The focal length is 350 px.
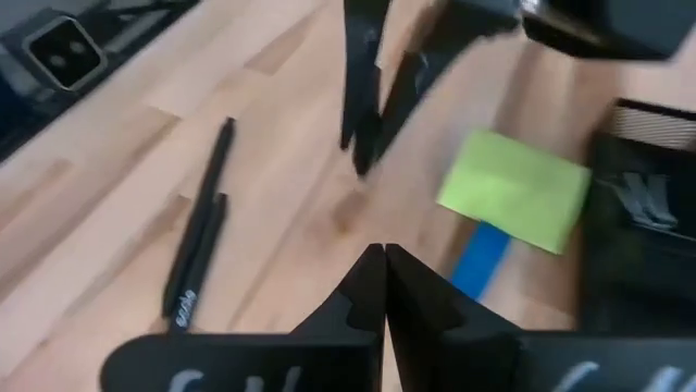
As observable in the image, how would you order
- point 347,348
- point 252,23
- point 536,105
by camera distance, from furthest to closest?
point 252,23, point 536,105, point 347,348

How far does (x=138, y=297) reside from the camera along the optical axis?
7.88 inches

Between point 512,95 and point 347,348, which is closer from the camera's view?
point 347,348

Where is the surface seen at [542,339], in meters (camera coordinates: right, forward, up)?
(0.019, 0.035, -0.014)

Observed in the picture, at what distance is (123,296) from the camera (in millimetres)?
201

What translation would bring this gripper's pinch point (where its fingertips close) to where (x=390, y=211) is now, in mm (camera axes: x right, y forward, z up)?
(13, 116, 10)

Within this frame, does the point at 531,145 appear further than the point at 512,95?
No

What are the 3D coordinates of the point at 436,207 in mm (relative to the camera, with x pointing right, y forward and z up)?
(53, 226, -6)

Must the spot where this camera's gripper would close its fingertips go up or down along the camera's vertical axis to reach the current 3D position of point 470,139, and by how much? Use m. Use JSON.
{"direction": "up", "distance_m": 0.057}

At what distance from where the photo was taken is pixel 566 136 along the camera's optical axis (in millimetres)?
255

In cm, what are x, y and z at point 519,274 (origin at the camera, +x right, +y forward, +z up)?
(9.5, 20.1, -4.4)

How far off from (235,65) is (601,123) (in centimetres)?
28.5

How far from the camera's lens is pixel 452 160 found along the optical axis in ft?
0.805

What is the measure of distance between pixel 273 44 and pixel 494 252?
0.260 metres

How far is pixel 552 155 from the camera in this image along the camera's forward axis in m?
0.247

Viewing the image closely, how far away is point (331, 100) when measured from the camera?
0.281 metres

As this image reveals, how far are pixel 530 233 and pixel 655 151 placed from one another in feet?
0.350

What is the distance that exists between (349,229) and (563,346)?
18.6 centimetres

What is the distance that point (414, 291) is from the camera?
73 millimetres

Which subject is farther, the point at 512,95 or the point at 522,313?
the point at 512,95

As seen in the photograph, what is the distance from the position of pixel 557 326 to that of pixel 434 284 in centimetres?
14.9

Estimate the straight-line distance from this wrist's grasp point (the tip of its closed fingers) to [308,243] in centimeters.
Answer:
11.3

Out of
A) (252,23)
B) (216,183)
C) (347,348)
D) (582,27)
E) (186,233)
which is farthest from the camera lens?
(252,23)

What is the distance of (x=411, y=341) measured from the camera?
74mm

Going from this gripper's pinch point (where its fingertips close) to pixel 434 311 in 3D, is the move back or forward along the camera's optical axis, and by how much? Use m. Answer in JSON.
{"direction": "back", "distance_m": 0.045}

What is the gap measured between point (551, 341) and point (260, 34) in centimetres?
35.7

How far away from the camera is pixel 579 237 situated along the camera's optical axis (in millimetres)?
209
